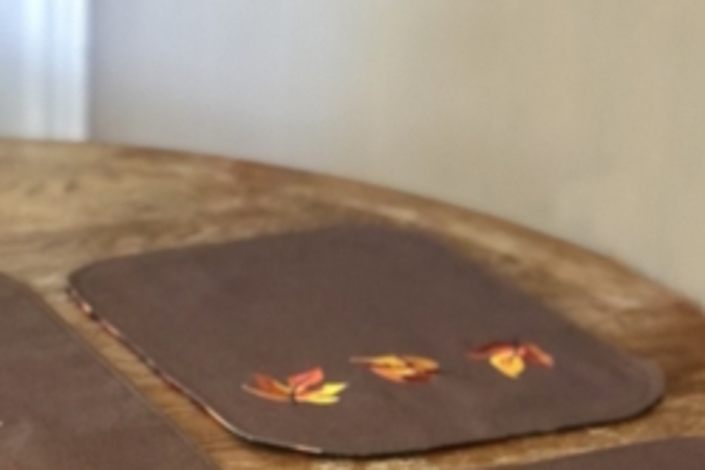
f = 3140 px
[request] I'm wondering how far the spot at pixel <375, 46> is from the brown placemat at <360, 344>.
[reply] about 0.9 m
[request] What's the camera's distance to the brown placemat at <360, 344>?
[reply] about 2.1 m
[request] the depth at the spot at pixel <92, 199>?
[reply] about 2.3 m
